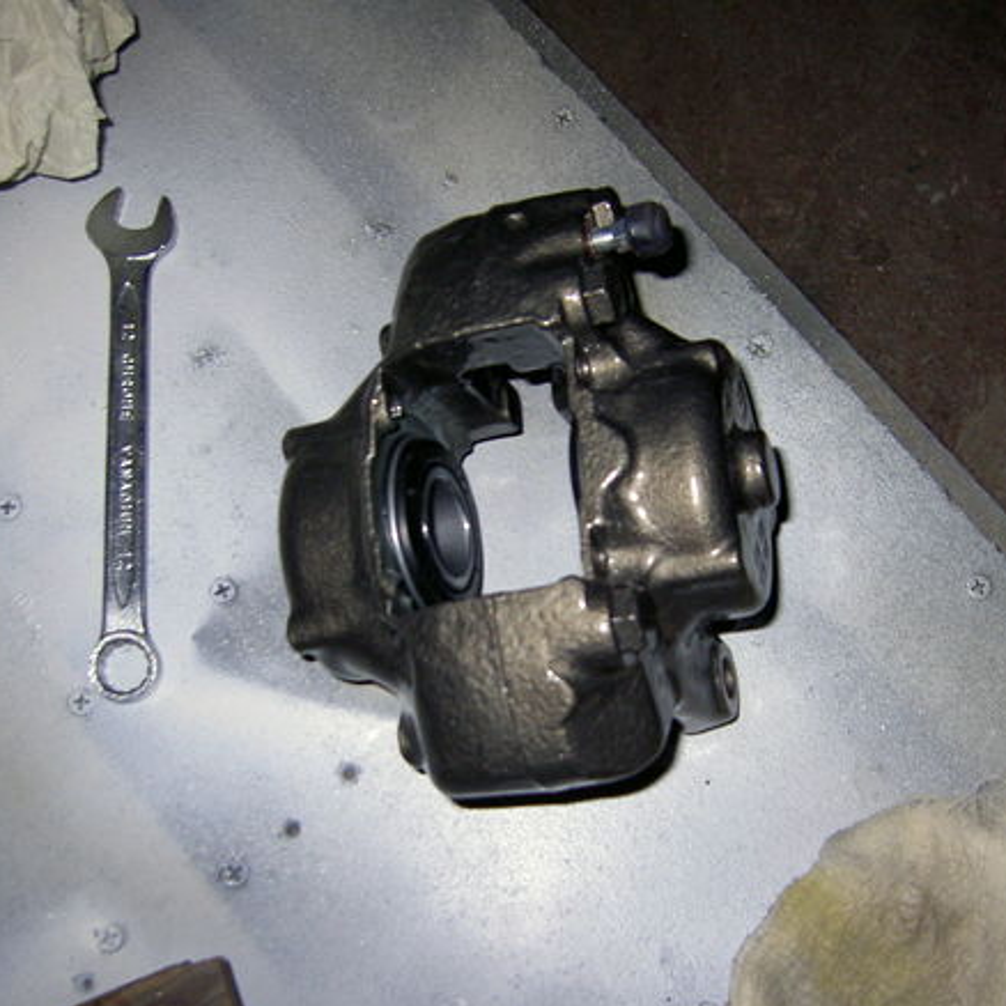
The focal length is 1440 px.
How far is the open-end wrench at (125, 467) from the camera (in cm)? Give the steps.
Opposite edges: (121, 188), (121, 703)
True span across the view ≈ 15.7 cm
Apparent span = 703 - 188 = 515 px
Distance = focal length · true span / apparent span = 1440 · 15.7 / 515 = 43.9 cm
